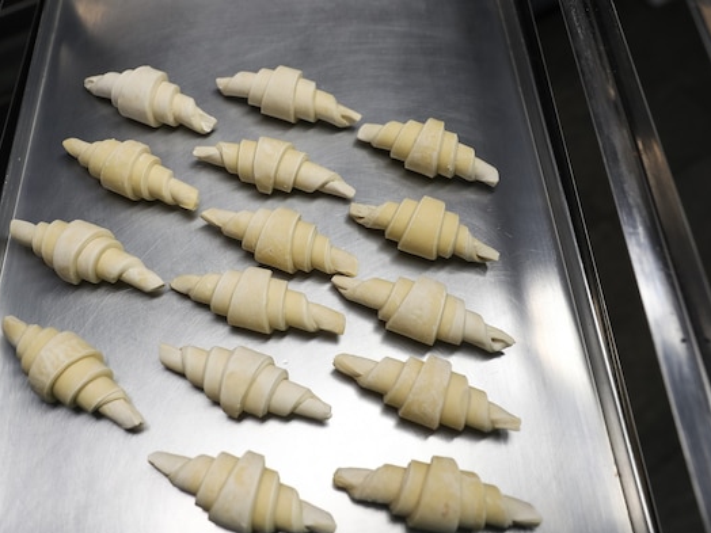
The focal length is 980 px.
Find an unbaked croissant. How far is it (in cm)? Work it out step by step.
Pixel: (437, 497)
Endpoints: (334, 475), (540, 518)
Apparent size = √((540 − 334)² + (518 − 475)²) = 210 px
Physical size ≈ 12.8 cm
Depth = focal length × physical size / apparent size = 980 × 12.8 / 210 = 59.7 cm
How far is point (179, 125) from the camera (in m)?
0.766
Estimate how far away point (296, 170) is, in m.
0.706
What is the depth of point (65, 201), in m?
0.740
